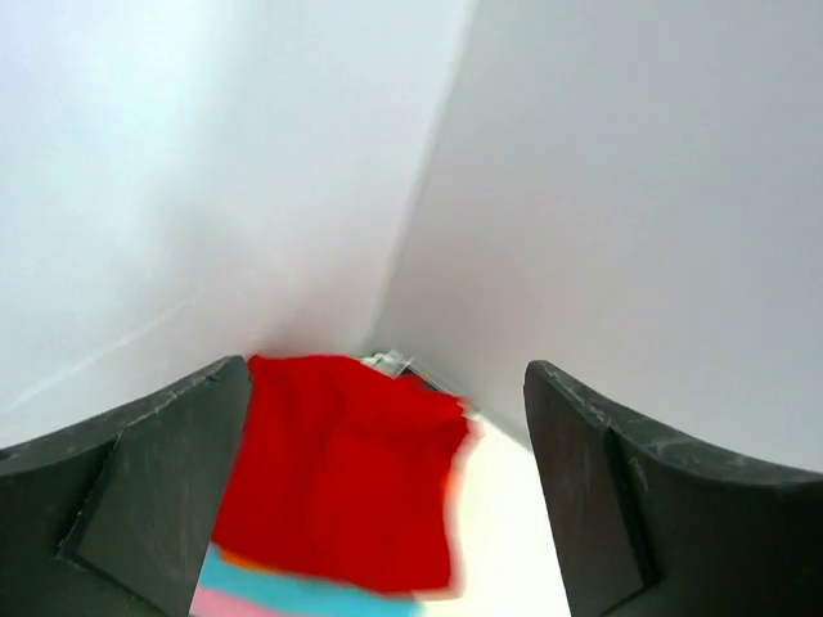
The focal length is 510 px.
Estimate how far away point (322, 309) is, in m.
0.458
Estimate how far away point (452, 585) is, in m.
0.436
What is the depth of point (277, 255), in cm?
33.9
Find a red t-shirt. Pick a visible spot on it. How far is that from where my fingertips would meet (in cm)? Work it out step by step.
Where the fingertips would meet: at (383, 370), depth ≈ 14.9 cm
Red t-shirt: at (341, 476), depth ≈ 43.6 cm
Forward = object depth − fingertip depth = 43.6 − 14.9 = 28.7 cm
Right of the fingertips ≈ -4.7 cm
Down from the fingertips ≈ 12.4 cm
Total distance = √(forward² + right² + down²) = √(28.7² + (-4.7)² + 12.4²) = 31.6 cm
